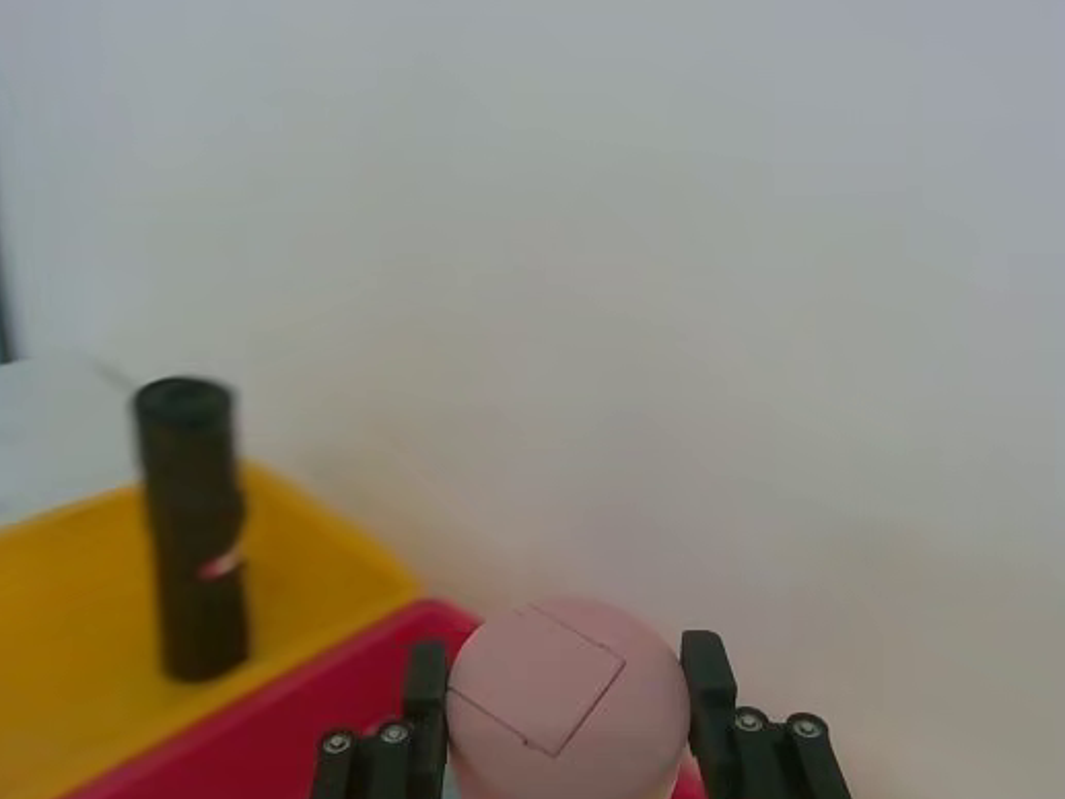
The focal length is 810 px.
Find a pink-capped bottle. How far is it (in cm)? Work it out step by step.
Pixel: (559, 711)
Edge pixels: (451, 727), (689, 707)
Size in pixels = √((689 - 451)² + (727 - 707)²) = 239 px
Physical size ≈ 4.7 cm
Depth = focal length · physical size / size in pixels = 810 · 4.7 / 239 = 15.9 cm
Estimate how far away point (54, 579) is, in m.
0.38
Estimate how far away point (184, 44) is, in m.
0.46
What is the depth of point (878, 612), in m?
0.29
